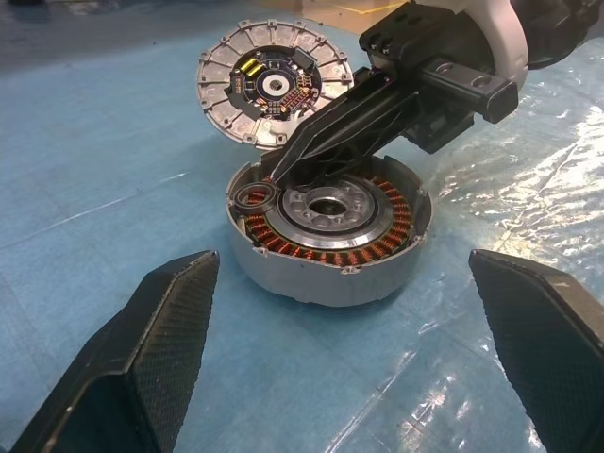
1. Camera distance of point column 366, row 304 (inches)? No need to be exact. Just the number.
7
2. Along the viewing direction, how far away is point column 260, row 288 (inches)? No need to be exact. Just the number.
7
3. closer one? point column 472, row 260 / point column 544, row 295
point column 544, row 295
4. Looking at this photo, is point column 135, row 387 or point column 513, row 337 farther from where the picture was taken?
point column 513, row 337
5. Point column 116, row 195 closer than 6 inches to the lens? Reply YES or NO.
NO
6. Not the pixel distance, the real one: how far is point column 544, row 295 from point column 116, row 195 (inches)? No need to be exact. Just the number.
9
